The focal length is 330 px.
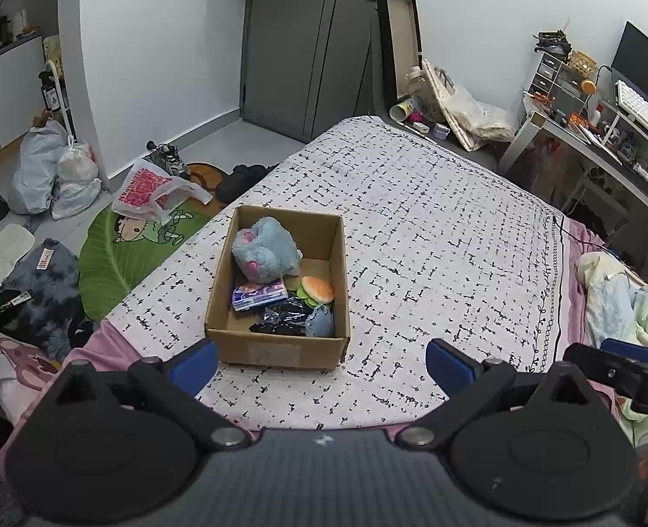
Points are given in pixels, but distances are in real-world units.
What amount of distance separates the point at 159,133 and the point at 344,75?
34.91 inches

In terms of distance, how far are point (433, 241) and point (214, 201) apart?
35.56 inches

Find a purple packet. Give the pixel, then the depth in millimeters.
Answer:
[259,294], 400 millimeters

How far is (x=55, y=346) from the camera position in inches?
27.24

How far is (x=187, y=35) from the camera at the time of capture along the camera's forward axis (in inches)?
41.86

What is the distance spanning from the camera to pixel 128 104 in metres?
1.029

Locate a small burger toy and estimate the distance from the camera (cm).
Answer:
[318,290], 41.1 cm

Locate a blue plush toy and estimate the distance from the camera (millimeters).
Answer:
(266, 249), 383 millimeters

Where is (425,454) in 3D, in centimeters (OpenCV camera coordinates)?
(2.0, 3.7, 5.3)

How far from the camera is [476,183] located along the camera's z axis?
73.3cm

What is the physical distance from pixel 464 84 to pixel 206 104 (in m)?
1.221

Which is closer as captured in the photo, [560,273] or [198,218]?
[560,273]

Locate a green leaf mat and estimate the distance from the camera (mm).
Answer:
(122, 257), 959 mm

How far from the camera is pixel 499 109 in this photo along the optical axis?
3.125 ft

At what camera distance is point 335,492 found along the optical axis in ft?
0.147

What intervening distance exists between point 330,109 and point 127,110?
0.933 meters

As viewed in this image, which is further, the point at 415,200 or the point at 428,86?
the point at 428,86

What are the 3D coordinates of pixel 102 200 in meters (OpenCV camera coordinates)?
(-0.932, -0.264, 1.116)

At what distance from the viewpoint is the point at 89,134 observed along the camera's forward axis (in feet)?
3.206

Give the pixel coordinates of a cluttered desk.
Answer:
[609, 126]

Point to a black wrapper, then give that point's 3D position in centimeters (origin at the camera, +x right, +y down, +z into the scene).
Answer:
[283, 318], at (-5.0, 6.8, 39.5)

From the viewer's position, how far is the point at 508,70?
917 millimetres
